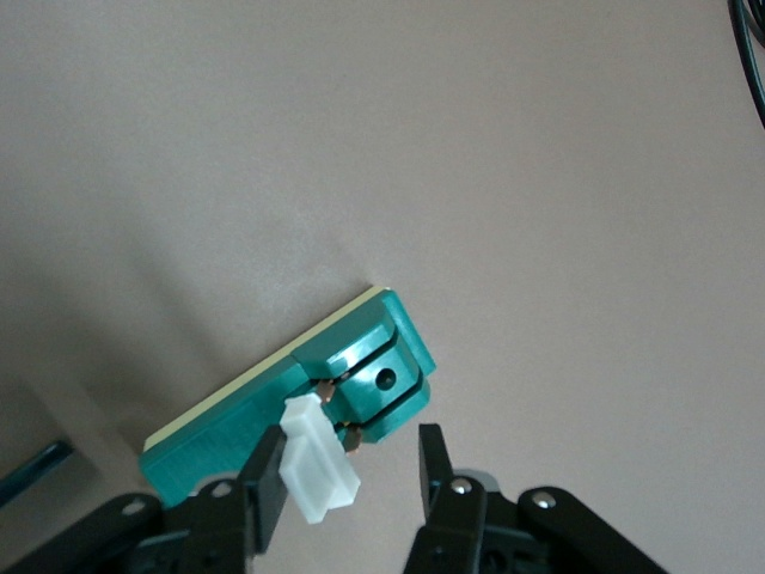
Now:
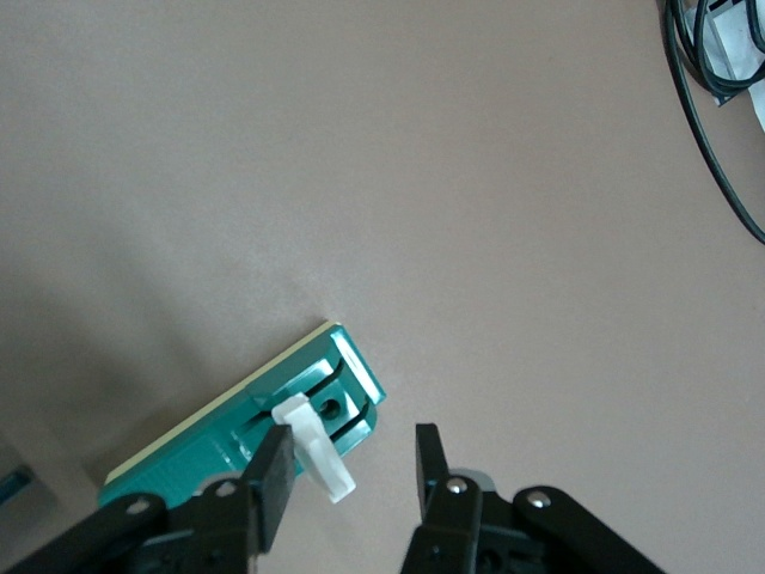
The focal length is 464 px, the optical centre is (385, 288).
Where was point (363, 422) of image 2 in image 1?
[419, 394]
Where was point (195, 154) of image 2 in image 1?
[236, 101]
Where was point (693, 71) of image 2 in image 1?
[758, 30]
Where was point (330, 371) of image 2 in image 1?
[387, 338]
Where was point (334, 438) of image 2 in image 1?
[384, 412]
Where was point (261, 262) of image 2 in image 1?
[304, 221]
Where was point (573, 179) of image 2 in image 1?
[627, 145]
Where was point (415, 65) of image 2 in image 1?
[468, 13]
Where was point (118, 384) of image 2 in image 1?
[155, 347]
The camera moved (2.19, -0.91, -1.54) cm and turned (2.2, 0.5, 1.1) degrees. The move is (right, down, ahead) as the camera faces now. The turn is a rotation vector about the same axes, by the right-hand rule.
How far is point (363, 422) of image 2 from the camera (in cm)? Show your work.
Match in image 1: (419, 394)
Lens distortion: small
With the camera's turn undone = (419, 394) rotated by (-2.2, -0.5, -1.1) degrees = (417, 412)
Parallax in x = 417 - 363 = 54 px
Pixels from centre = 417 - 385 = 32 px
Depth = (focal length × move right - pixels from centre × move ahead) / parallax = (464 × 2.19 - 32 × (-1.54)) / 54 = (1016.16 - (-49.28)) / 54 = 1065.44 / 54 = 19.7 cm
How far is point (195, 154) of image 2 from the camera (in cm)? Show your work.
Match in image 1: (236, 101)
Lens distortion: small
With the camera's turn undone = (236, 101) rotated by (-2.2, -0.5, -1.1) degrees = (230, 124)
Parallax in x = 230 - 195 = 35 px
Pixels from centre = 230 - 385 = -155 px
Depth = (focal length × move right - pixels from centre × move ahead) / parallax = (464 × 2.19 - (-155) × (-1.54)) / 35 = (1016.16 - 238.7) / 35 = 777.46 / 35 = 22.2 cm
